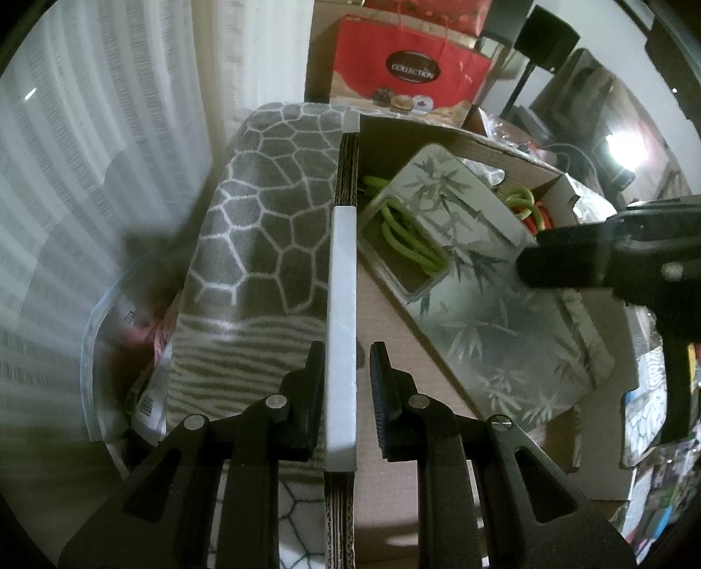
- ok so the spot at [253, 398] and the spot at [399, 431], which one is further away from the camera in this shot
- the spot at [253, 398]
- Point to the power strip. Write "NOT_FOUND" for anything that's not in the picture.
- NOT_FOUND
